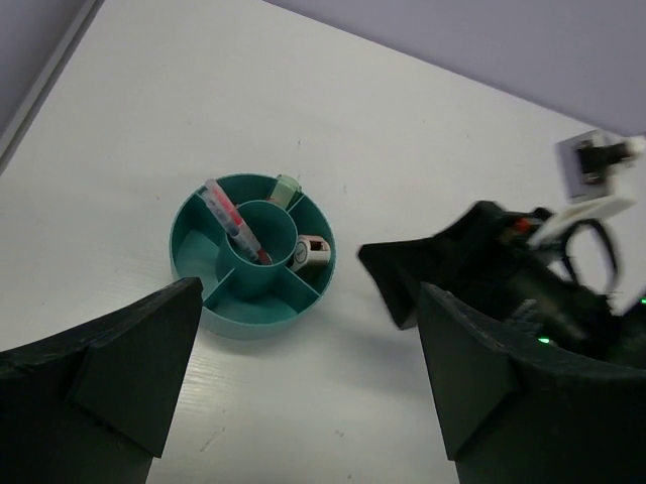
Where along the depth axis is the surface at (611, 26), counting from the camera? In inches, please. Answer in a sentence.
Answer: Seen from the camera, the surface at (611, 26) lies at a depth of 24.2 in.
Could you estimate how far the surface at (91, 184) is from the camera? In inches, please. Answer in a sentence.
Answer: The distance between the lens and the surface at (91, 184) is 16.8 in.
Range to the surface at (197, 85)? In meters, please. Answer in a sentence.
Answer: The surface at (197, 85) has a depth from the camera of 0.522 m.
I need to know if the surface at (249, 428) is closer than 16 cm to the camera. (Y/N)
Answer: N.
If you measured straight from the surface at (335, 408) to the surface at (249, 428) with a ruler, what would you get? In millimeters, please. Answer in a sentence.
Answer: The distance separating the surface at (335, 408) and the surface at (249, 428) is roughly 89 mm.
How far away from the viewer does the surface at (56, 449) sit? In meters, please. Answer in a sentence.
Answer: The distance from the camera to the surface at (56, 449) is 0.071 m.
